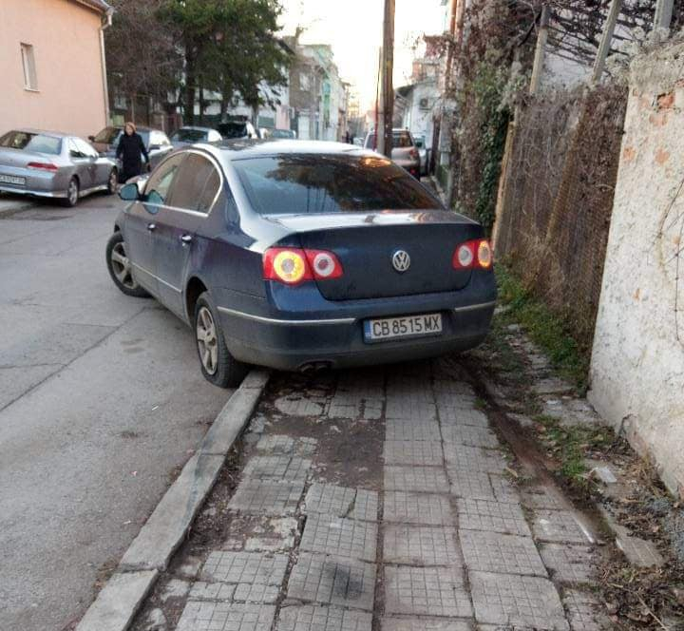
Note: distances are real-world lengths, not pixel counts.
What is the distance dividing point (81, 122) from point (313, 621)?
23.4 meters

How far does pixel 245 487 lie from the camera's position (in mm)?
3381

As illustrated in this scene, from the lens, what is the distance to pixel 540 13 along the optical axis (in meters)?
10.7

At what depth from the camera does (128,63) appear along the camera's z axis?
90.0ft

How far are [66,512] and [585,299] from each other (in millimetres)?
3834

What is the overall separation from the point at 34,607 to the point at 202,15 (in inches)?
1228

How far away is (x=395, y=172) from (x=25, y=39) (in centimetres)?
1767

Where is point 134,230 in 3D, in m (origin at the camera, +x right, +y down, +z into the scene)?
(-1.96, -0.80, 6.23)

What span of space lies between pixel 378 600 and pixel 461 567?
1.38 feet

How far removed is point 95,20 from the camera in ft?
75.7

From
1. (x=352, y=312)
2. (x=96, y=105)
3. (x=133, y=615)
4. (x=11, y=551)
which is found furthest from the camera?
(x=96, y=105)

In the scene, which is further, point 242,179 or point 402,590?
point 242,179

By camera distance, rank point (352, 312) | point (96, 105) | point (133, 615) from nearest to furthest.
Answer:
point (133, 615) → point (352, 312) → point (96, 105)

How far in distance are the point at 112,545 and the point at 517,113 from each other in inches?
290

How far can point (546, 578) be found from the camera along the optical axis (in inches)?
108

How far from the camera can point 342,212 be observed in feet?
14.2

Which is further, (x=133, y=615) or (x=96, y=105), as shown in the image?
(x=96, y=105)

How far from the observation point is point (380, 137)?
12.6 metres

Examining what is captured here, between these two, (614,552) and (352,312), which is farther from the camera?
(352,312)

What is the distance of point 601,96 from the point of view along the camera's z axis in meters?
5.15

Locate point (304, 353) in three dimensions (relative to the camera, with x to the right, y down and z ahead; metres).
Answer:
(-0.23, 0.23, 3.98)

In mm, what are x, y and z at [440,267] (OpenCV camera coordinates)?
(633, -309, 4242)

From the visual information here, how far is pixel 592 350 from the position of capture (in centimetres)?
451
